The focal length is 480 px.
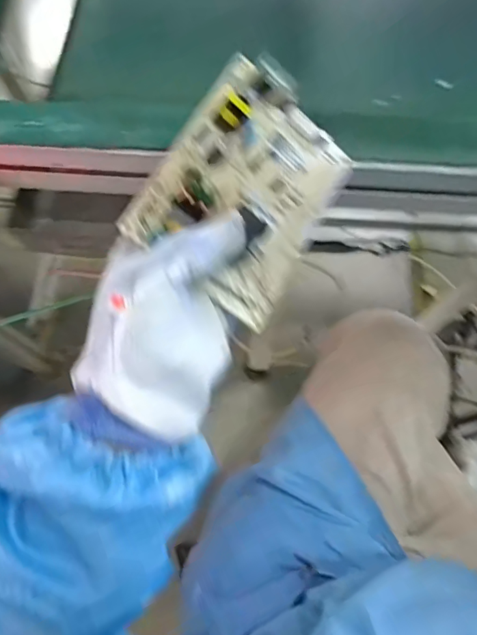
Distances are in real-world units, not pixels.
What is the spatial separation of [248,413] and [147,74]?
1.090m

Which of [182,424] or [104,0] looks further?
[104,0]

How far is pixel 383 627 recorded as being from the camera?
10.13 inches

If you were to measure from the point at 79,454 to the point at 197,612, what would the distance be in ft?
1.096

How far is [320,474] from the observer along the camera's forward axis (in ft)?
1.585

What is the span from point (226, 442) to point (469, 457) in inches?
38.99

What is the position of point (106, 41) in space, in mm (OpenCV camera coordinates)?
(-173, -363, 620)

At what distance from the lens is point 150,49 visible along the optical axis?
0.635 metres

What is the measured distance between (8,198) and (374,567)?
47.2 cm

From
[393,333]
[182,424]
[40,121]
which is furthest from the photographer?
[393,333]

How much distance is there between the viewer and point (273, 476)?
1.624ft

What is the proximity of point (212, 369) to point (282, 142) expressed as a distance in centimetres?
15.3

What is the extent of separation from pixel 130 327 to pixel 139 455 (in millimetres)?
63

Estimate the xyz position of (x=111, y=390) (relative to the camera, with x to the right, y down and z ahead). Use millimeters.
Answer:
(-59, 34, 221)

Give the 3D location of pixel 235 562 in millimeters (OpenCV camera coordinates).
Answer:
(-3, 244, 479)

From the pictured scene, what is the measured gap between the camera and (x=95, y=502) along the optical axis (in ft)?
0.702

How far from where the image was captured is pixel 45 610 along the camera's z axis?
228mm

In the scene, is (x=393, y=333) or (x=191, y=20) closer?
(x=393, y=333)

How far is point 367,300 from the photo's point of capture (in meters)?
1.482

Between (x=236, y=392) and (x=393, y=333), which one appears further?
(x=236, y=392)

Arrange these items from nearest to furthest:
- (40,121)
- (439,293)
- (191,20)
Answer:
1. (40,121)
2. (191,20)
3. (439,293)

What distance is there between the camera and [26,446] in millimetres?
227

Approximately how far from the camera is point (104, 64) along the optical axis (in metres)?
0.631
